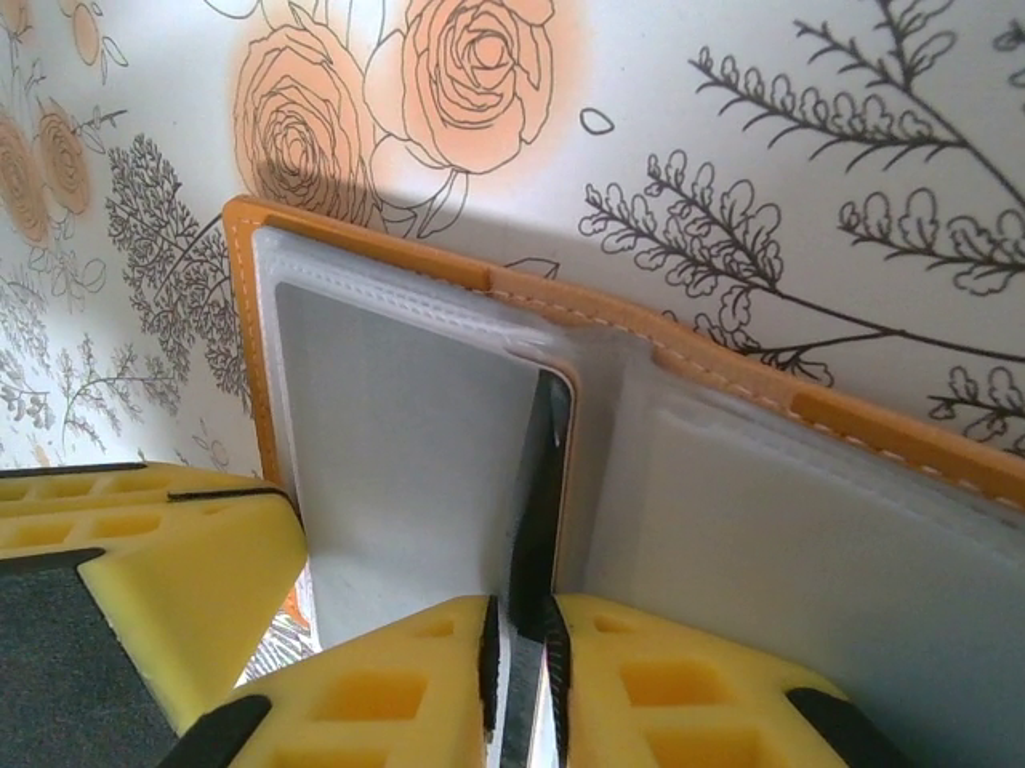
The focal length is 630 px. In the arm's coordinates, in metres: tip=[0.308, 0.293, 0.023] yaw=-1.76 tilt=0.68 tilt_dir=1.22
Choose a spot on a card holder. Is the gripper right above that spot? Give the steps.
Card holder: at (748, 504)
Where the gripper would land: (525, 621)
Offset right in the image ≈ 0.030 m
Offset up in the image ≈ 0.032 m
Image right, in the arm's axes = (cos(yaw), sin(yaw)) = (cos(-1.76), sin(-1.76)) = (-0.188, -0.982)
Image up, in the arm's axes = (-sin(yaw), cos(yaw)) = (0.982, -0.188)
Move = offset right × image right + offset up × image up = 0.030 × (-0.188, -0.982) + 0.032 × (0.982, -0.188) = (0.026, -0.035) m
Target = tip + move = (0.308, 0.293) + (0.026, -0.035) = (0.334, 0.258) m
Distance to move = √(0.026² + (-0.035)²) = 0.044 m
Lined up (within 0.02 m)? 0.044 ≥ 0.02, so no
